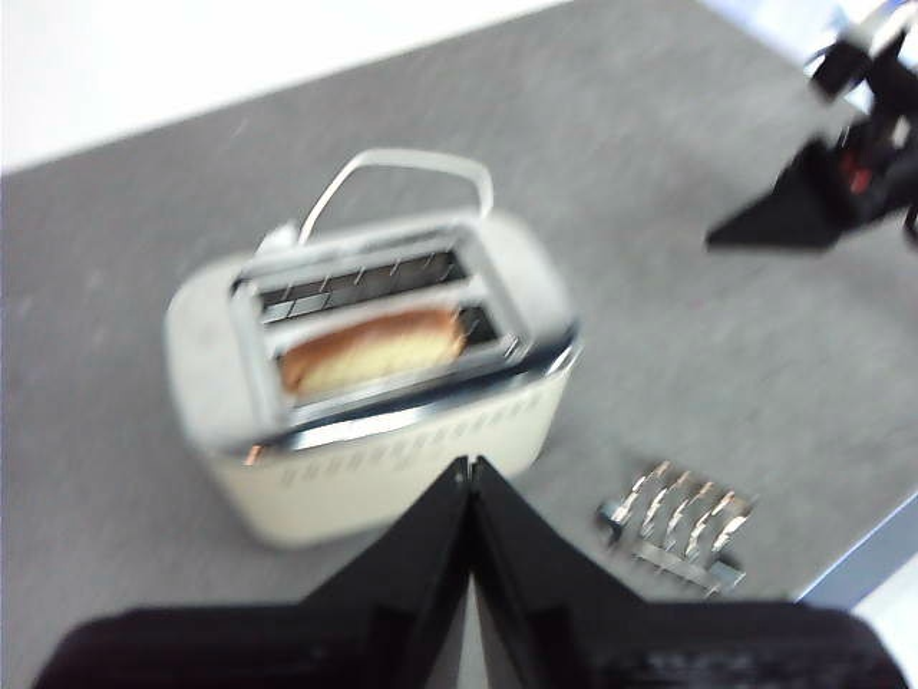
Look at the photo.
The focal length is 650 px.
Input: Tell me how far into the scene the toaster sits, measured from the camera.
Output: It's about 37.5 cm away.
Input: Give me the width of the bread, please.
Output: Approximately 3.2 cm.
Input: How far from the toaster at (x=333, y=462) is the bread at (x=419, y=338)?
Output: ~8.7 cm
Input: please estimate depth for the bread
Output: It's about 38.2 cm away.
